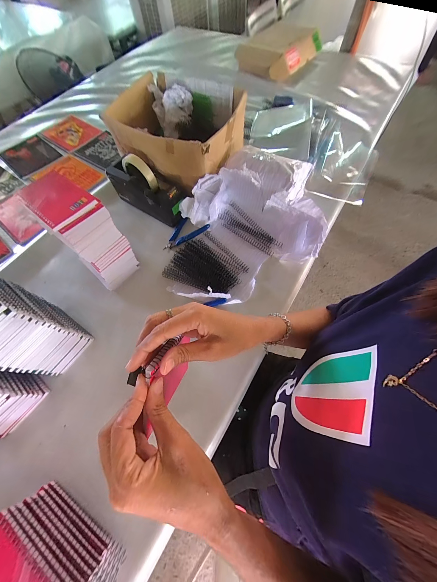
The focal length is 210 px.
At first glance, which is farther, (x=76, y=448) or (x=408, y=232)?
(x=408, y=232)

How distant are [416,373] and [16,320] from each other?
0.45 meters

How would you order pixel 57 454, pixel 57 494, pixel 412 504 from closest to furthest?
pixel 412 504, pixel 57 494, pixel 57 454

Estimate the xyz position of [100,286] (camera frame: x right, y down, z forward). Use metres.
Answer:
(-0.273, -0.009, 0.484)

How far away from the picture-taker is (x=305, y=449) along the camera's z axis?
0.22m

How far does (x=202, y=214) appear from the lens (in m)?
0.52

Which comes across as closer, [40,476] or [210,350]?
[210,350]

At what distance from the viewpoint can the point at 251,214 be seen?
52.1cm

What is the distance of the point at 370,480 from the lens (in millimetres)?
155

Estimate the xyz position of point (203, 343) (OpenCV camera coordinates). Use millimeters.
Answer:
(-16, 56, 224)

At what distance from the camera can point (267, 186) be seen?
46.7cm

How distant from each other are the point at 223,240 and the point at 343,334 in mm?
339

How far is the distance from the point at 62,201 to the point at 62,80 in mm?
1325

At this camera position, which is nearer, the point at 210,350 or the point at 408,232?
the point at 210,350

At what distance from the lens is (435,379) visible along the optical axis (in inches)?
5.99

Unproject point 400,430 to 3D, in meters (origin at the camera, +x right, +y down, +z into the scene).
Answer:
(0.135, 0.104, 0.156)

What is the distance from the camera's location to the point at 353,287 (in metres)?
1.24

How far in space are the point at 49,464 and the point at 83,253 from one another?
0.35m

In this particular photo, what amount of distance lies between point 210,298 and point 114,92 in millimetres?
1049

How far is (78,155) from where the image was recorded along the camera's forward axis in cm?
66.4

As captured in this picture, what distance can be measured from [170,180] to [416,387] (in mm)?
584

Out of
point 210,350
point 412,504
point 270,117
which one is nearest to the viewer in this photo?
point 412,504

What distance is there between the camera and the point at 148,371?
0.20 metres
